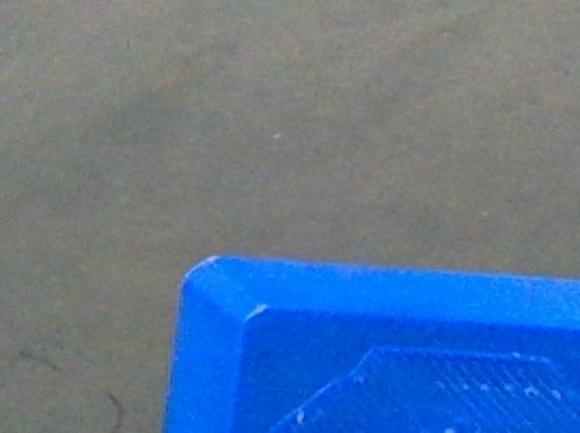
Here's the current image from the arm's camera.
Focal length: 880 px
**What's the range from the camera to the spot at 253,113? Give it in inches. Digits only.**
26.2

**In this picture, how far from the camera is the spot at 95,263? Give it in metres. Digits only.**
0.525

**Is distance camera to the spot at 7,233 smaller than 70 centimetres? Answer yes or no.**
yes

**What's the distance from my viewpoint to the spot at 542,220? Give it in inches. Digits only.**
19.1

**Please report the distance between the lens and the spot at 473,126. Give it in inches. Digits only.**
23.2

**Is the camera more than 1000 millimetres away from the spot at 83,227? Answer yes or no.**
no

